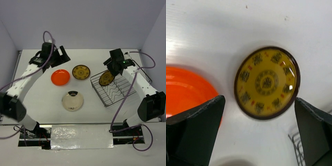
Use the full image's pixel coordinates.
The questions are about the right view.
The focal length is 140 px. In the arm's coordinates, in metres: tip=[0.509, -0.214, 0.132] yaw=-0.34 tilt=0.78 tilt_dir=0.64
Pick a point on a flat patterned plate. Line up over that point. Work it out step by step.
Flat patterned plate: pixel (267, 83)
Going straight down, the gripper lands at: (230, 78)
Gap right in the image ≈ 0.074 m
Gap up in the image ≈ -0.016 m
Image right, in the arm's axes = (cos(yaw), sin(yaw)) = (cos(-0.34), sin(-0.34)) = (0.943, -0.333)
Image up, in the arm's axes = (-sin(yaw), cos(yaw)) = (0.333, 0.943)
Move = gap right * image right + gap up * image up = 0.074 * (0.943, -0.333) + (-0.016) * (0.333, 0.943) = (0.064, -0.040) m
New position = tip + move = (0.509, -0.214) + (0.064, -0.040) = (0.573, -0.254) m
Distance to move = sqrt(0.064^2 + (-0.040)^2) = 0.075 m
Lined up already (within 0.02 m)? 0.075 >= 0.02, so no
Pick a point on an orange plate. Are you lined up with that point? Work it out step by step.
Orange plate: pixel (178, 90)
Going straight down, the gripper lands at: (230, 78)
Gap right in the image ≈ -0.085 m
Gap up in the image ≈ -0.008 m
Image right, in the arm's axes = (cos(yaw), sin(yaw)) = (cos(-0.34), sin(-0.34)) = (0.943, -0.333)
Image up, in the arm's axes = (-sin(yaw), cos(yaw)) = (0.333, 0.943)
Move = gap right * image right + gap up * image up = -0.085 * (0.943, -0.333) + (-0.008) * (0.333, 0.943) = (-0.083, 0.021) m
New position = tip + move = (0.509, -0.214) + (-0.083, 0.021) = (0.426, -0.193) m
Distance to move = sqrt((-0.083)^2 + 0.021^2) = 0.086 m
Lined up (within 0.02 m)? 0.086 >= 0.02, so no
